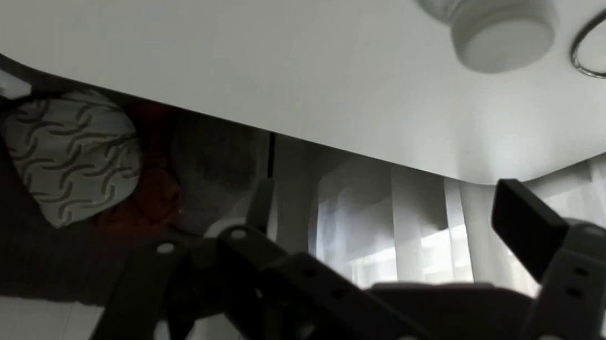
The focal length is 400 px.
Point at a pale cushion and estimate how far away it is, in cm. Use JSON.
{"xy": [68, 134], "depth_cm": 117.4}
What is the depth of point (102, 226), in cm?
132.7
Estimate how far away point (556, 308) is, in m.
0.077
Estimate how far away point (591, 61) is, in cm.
40.8
